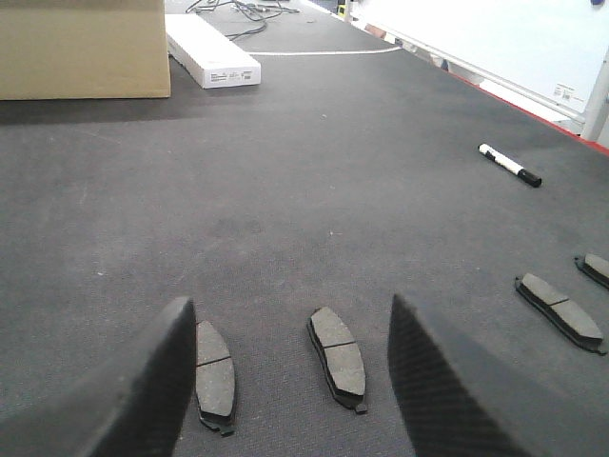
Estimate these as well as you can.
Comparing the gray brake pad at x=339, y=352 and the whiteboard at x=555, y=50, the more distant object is the whiteboard.
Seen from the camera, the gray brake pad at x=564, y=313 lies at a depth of 49.0 centimetres.
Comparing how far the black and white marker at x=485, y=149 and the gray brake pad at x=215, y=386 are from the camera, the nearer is the gray brake pad.
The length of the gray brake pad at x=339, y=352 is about 10.8 centimetres.
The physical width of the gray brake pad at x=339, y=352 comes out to 3.6 centimetres.
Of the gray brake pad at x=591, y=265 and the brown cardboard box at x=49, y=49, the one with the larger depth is the brown cardboard box.
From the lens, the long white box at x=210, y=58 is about 107.8 centimetres away.
